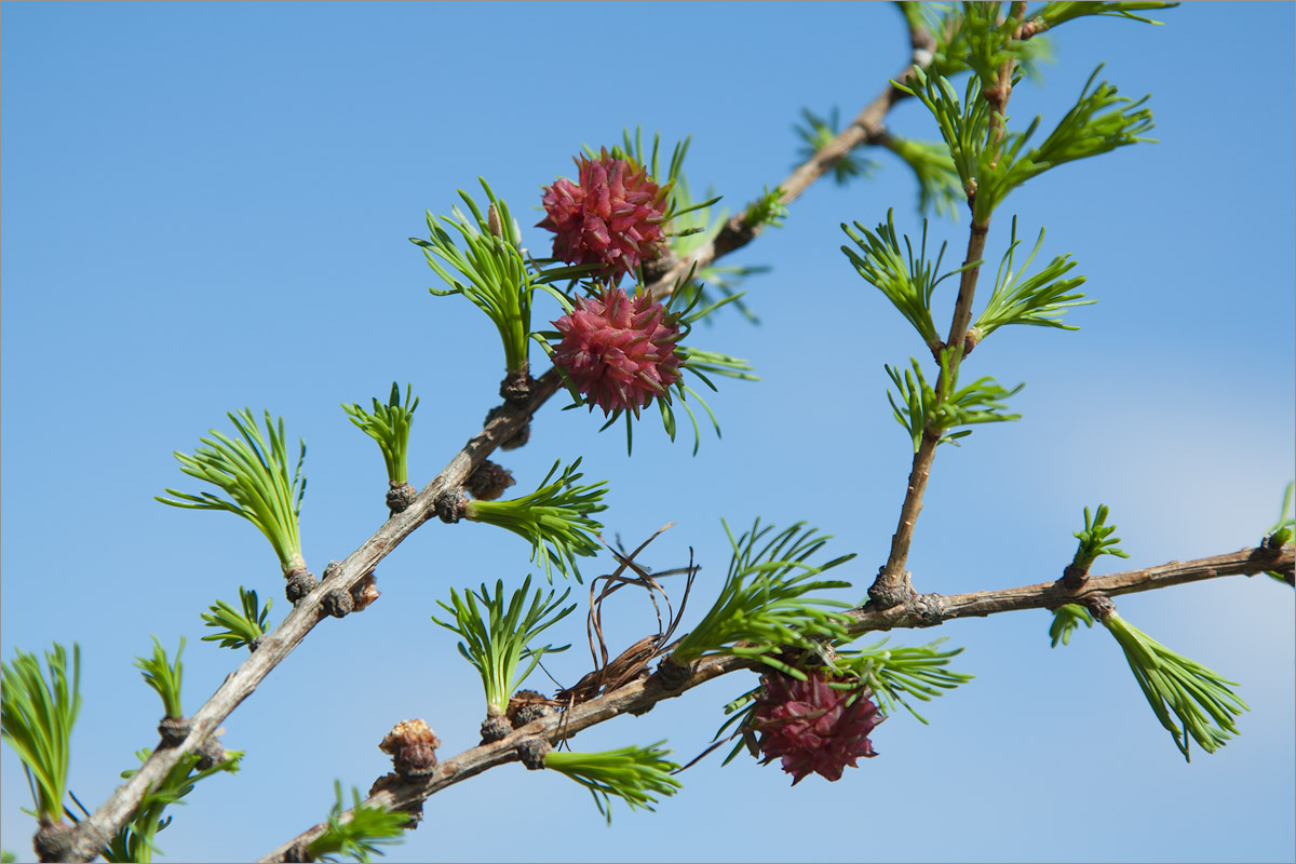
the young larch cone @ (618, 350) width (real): 0.5 in.
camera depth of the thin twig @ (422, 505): 5.4 in.
